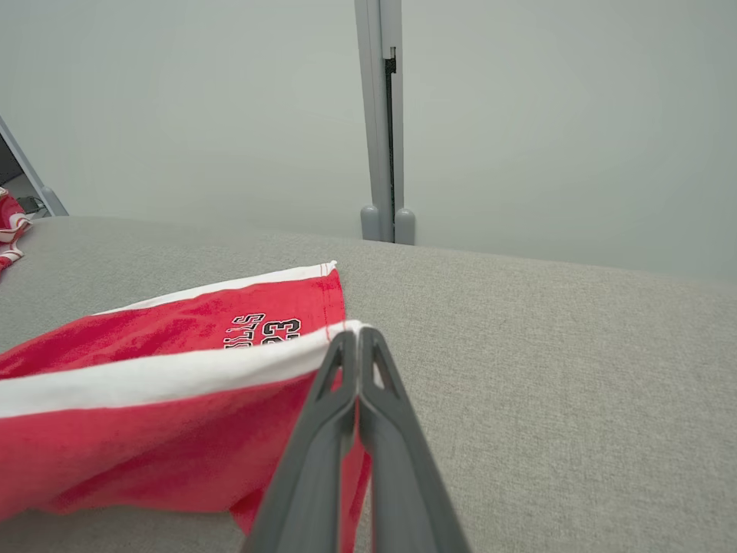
### Could you work out the distance between the spot at pixel [622, 37] and the spot at pixel [265, 249]? I need it in centimetres. Answer in JSON.
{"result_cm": 52.3}

### Could you work out the distance between the spot at pixel [392, 326] and the spot at pixel [537, 251]? I need it in centimetres. Answer in JSON.
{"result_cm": 51.5}

### Could you work out the distance between the spot at pixel [544, 89] and the spot at pixel [638, 240]? I need it in centimetres. Answer in JSON.
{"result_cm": 30.0}

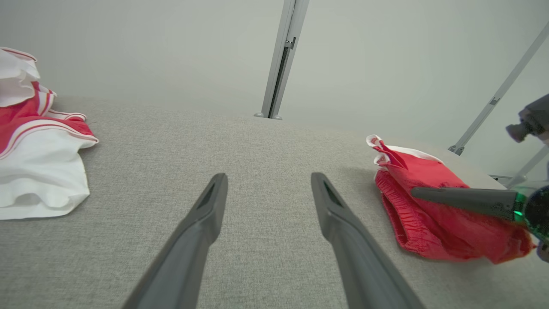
### Could you work out the distance between the spot at pixel [345, 154] and the spot at pixel [283, 159]? I need it in centimetres. Answer in JSON.
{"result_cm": 12.6}

### Could you work out the distance between the spot at pixel [450, 64] and the spot at pixel [481, 19]? I need it in centimetres. Answer in JSON.
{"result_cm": 16.7}

### Could you work out the distance between the spot at pixel [433, 222] and the spot at pixel [315, 27]? I need it in centimetres. Answer in JSON.
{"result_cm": 64.9}

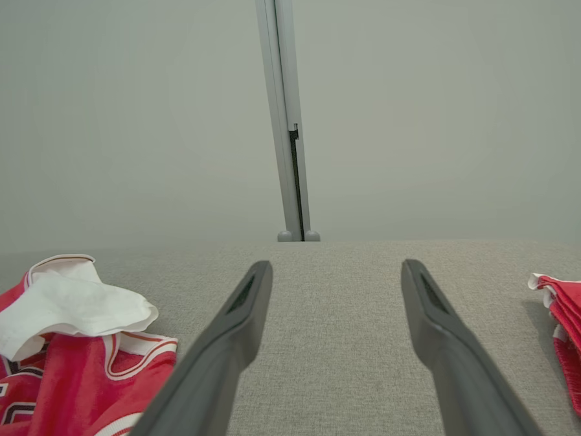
### Could you work out the distance between the spot at pixel [263, 252] and the spot at pixel [105, 344]? I need it in centimetres. Answer in JSON.
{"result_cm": 24.1}

### Could you work out the distance between the spot at pixel [309, 308] and the spot at pixel [197, 361]? I need it in centimetres. Answer in JSON.
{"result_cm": 25.7}

### Could you work out the distance between the spot at pixel [367, 48] and the spot at pixel [214, 85]? I need it in centimetres. Answer in JSON.
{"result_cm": 33.7}

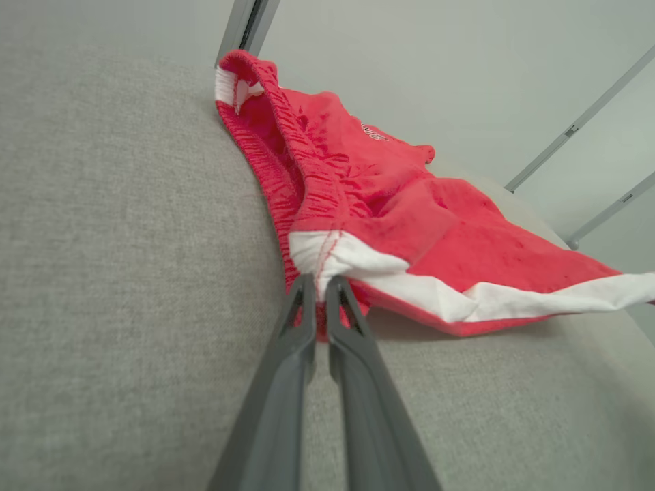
### Could you work out the distance between the spot at pixel [169, 87] and the spot at pixel [407, 374]? I need it in centimetres. Answer in JSON.
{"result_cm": 22.6}

### Could you work out the distance between the spot at pixel [140, 223] and the spot at pixel [533, 427]? I need it in centimetres. Answer in JSON.
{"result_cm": 22.3}

### Could you work out the distance between the spot at pixel [348, 146] and the spot at pixel [554, 147]? I need it in centimetres. Answer in JSON.
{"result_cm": 117.0}

